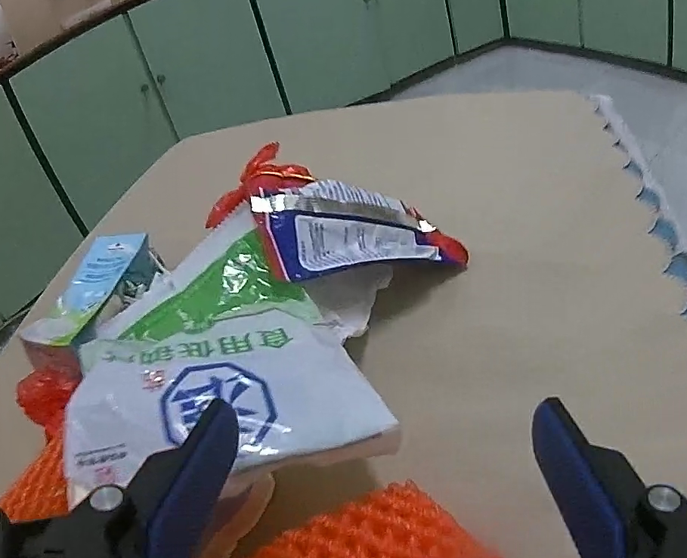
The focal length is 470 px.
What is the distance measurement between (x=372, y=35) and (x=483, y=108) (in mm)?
1519

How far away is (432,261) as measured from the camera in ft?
0.91

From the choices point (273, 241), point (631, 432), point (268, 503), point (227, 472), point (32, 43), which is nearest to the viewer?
point (227, 472)

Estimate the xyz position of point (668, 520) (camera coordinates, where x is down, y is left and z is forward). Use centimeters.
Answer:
(4.1, -5.4, 5.6)

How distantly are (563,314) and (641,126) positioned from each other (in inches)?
57.79

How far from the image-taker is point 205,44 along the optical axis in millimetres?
1388

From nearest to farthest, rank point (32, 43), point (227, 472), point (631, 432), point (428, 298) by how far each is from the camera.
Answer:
point (227, 472) < point (631, 432) < point (428, 298) < point (32, 43)

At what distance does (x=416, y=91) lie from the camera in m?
1.88

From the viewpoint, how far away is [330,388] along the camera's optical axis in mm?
161

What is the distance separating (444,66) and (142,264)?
6.852ft

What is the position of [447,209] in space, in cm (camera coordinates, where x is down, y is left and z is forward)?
(-5.1, -7.5, 33.0)

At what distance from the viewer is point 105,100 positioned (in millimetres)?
1280

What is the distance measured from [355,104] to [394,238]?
1.73 metres

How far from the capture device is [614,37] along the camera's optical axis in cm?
163.8

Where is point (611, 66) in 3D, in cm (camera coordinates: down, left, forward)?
(-99.6, -120.8, 170.6)

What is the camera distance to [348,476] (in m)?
0.20

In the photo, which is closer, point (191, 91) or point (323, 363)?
point (323, 363)

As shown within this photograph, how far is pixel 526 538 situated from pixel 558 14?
2362 millimetres

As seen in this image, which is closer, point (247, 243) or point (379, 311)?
point (247, 243)

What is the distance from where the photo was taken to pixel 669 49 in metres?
1.44

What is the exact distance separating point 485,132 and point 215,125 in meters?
1.36

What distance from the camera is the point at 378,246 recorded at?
27.4cm

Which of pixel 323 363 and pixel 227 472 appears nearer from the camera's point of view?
pixel 227 472
